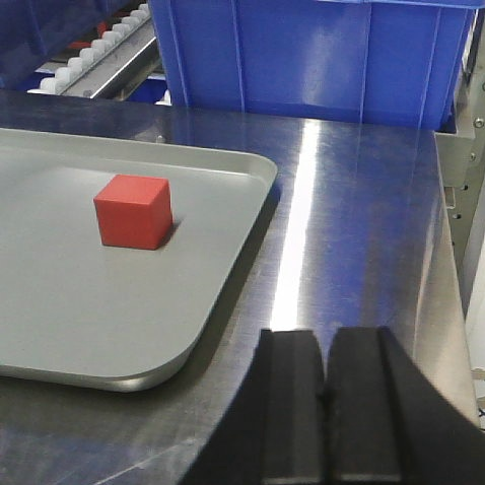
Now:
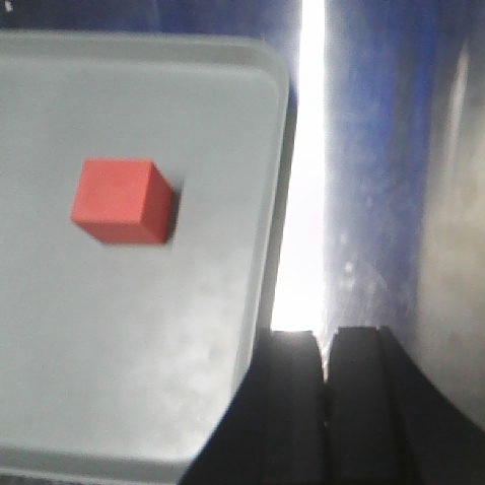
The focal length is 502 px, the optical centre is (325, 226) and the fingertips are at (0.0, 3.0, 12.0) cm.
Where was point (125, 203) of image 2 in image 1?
[139, 195]
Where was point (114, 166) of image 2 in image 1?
[137, 178]
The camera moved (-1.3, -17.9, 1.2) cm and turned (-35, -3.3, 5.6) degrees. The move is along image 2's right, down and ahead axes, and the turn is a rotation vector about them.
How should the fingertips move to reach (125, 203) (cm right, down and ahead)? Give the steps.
In image 1: (139, 195)
Lens distortion: small
Without the rotation = (139, 195) rotated by (35, 3.3, -5.6) degrees = (109, -143)
Disparity in y = -143 - 203 = -346 px
Pixels from centre = -143 - 226 = -369 px
Depth = (focal length * move down - pixels from centre * move ahead) / disparity = (502 * (-17.9) - (-369) * 1.2) / (-346) = (-8985.8 - (-442.8)) / (-346) = -8543 / (-346) = 24.7 cm
Right of the camera = (x - centre x) * depth / focal length = (125 - 325) * 24.7 / 502 = -9.8 cm
Down from the camera = (y - centre y) * depth / focal length = (203 - 226) * 24.7 / 502 = -1.1 cm
Offset = (right, down, depth) - fingertips = (-9.8, -1.1, 24.7) - (0.0, 3.0, 12.0) = (-9.8, -4.1, 12.7) cm
Between the fingers? no
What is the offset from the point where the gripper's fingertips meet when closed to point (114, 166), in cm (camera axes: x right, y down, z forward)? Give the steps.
In image 1: (137, 178)
Lens distortion: small
Without the rotation = (137, 178) rotated by (35, 3.3, -5.6) degrees = (99, -169)
Disparity in y = -169 - 166 = -335 px
Pixels from centre = -169 - 226 = -395 px
Depth = (focal length * move down - pixels from centre * move ahead) / disparity = (502 * (-17.9) - (-395) * 1.2) / (-335) = (-8985.8 - (-474)) / (-335) = -8511.8 / (-335) = 25.4 cm
Right of the camera = (x - centre x) * depth / focal length = (114 - 325) * 25.4 / 502 = -10.7 cm
Down from the camera = (y - centre y) * depth / focal length = (166 - 226) * 25.4 / 502 = -3.0 cm
Offset = (right, down, depth) - fingertips = (-10.7, -3.0, 25.4) - (0.0, 3.0, 12.0) = (-10.7, -6.0, 13.4) cm
Between the fingers? no
